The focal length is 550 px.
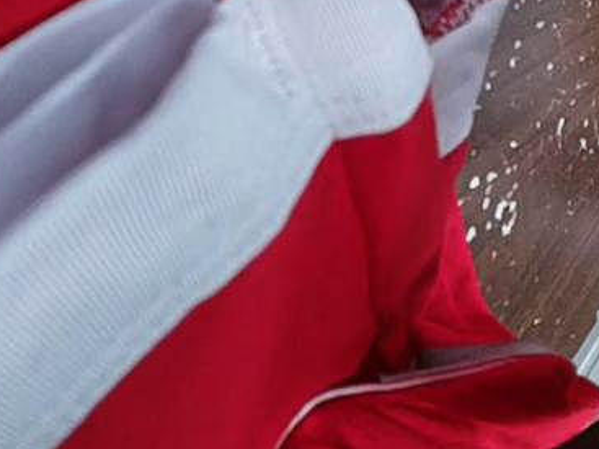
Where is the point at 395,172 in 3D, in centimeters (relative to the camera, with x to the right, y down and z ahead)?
(1.2, -0.7, 6.9)

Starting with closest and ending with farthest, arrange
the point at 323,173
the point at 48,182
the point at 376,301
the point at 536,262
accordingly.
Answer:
the point at 48,182, the point at 323,173, the point at 376,301, the point at 536,262

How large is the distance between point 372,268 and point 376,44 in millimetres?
35

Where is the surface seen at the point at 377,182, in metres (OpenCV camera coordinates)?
(0.010, -0.005, 0.069)

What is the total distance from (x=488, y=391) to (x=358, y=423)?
0.023 metres

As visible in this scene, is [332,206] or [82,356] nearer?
[82,356]

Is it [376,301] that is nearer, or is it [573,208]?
[376,301]

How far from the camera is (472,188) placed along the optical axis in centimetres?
13.3

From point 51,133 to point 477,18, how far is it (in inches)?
2.72

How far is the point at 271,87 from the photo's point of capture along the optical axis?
5.3 centimetres

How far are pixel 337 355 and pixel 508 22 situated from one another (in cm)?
10.3

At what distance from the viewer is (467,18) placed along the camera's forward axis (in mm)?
82

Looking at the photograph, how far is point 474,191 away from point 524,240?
38 mm

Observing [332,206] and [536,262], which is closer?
[332,206]

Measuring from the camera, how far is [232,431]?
0.206 ft

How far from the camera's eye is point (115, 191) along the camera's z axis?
4.1 centimetres

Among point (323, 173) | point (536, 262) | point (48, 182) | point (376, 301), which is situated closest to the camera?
point (48, 182)

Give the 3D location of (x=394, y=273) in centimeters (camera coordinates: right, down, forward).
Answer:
(1.4, 0.7, 8.3)

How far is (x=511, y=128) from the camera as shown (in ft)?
0.467

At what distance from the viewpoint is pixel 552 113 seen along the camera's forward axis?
159 mm

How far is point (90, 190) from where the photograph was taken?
0.130 ft

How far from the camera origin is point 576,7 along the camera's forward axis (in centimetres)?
16.4

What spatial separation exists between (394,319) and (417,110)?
0.040 meters
